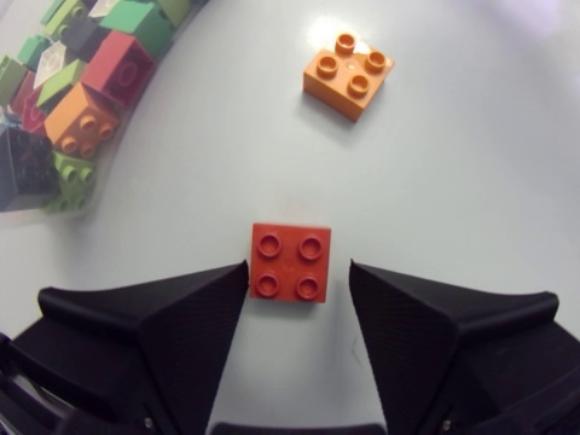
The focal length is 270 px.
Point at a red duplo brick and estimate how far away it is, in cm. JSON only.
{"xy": [290, 261], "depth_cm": 10.8}
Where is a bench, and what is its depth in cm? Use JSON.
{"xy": [468, 144], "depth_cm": 12.9}
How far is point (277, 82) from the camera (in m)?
0.13
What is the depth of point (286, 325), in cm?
12.4
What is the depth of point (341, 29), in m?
0.13
